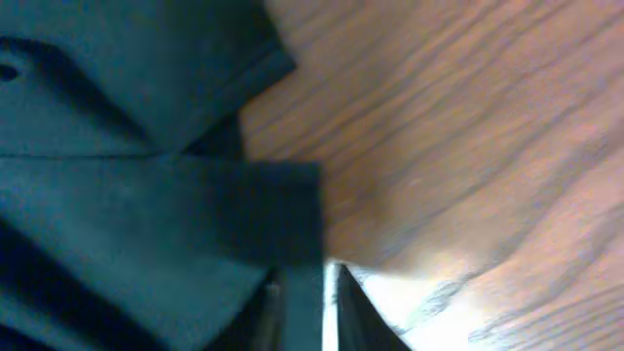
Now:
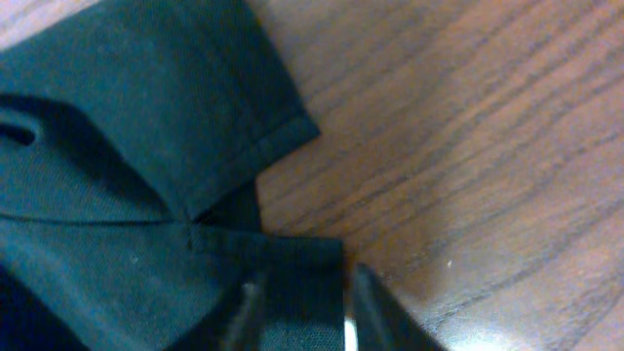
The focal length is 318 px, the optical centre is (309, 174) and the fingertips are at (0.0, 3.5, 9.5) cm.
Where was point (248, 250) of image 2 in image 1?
[232, 176]
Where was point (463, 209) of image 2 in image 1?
[426, 131]
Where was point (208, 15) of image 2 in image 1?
out of view
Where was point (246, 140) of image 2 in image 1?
[228, 74]
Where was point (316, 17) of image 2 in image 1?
out of view
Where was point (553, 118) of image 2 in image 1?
[502, 46]
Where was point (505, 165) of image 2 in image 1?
[462, 90]
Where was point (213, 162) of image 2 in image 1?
[197, 96]
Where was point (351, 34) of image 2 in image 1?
out of view
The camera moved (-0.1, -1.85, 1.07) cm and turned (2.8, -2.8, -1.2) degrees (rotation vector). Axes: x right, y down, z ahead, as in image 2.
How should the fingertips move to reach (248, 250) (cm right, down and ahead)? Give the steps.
In image 1: (232, 176)
Lens distortion: small
With the camera's turn undone = (232, 176) rotated by (-2.8, 2.8, 1.2) degrees = (248, 190)
Shift in y = 190 - 250 = -60 px
Pixels from centre = 190 - 174 = 16 px
Depth = (focal length × move down - pixels from centre × move ahead) / shift = (318 × (-1.85) - 16 × 1.07) / (-60) = (-588.3 - 17.12) / (-60) = -605.42 / (-60) = 10.1 cm
Right of the camera = (x - centre x) × depth / focal length = (248 - 309) × 10.1 / 318 = -1.9 cm
Down from the camera = (y - centre y) × depth / focal length = (250 - 174) × 10.1 / 318 = 2.4 cm
Offset = (right, down, depth) - fingertips = (-1.9, 2.4, 10.1) - (0.0, 3.5, 9.5) = (-1.9, -1.1, 0.6) cm
Between the fingers? maybe
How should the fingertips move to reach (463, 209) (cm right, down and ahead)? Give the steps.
In image 1: (426, 131)
Lens distortion: small
With the camera's turn undone = (426, 131) rotated by (-2.8, 2.8, 1.2) degrees = (444, 149)
Shift in y = 149 - 209 = -60 px
Pixels from centre = 149 - 174 = -25 px
Depth = (focal length × move down - pixels from centre × move ahead) / shift = (318 × (-1.85) - (-25) × 1.07) / (-60) = (-588.3 - (-26.75)) / (-60) = -561.55 / (-60) = 9.4 cm
Right of the camera = (x - centre x) × depth / focal length = (463 - 309) × 9.4 / 318 = 4.6 cm
Down from the camera = (y - centre y) × depth / focal length = (209 - 174) × 9.4 / 318 = 1.0 cm
Offset = (right, down, depth) - fingertips = (4.6, 1.0, 9.4) - (0.0, 3.5, 9.5) = (4.6, -2.5, -0.1) cm
Between the fingers? no
